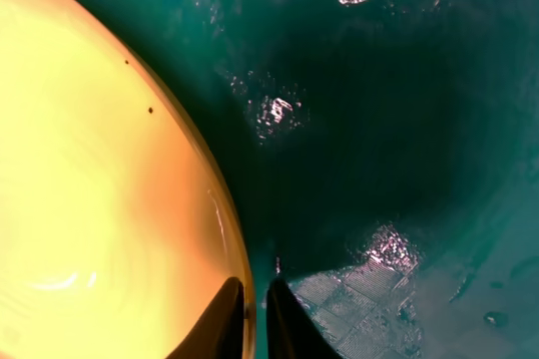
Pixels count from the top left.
**Question:** Which way is the plate @ [57, 189] from the gripper, left or right?
**Answer:** left

**Question:** What's the distance from my viewpoint to the plate @ [57, 189]?
**Answer:** roughly 11.4 cm

**Question:** Is it an upward or downward move in the gripper's image to point at the plate @ [57, 189]?
**Answer:** up

